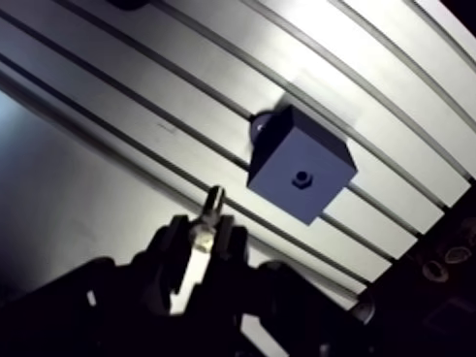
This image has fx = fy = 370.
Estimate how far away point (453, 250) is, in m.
1.521
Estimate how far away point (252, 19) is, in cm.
33.3
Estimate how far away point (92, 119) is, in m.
0.389
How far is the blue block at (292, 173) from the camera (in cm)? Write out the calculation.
Actual size ≈ 8.6 cm
Opposite edges: (272, 202), (324, 129)
Size in pixels = √((324 - 272)² + (202 - 129)²) = 90 px
Distance = focal length · actual size / size in pixels = 370 · 8.6 / 90 = 35.4 cm
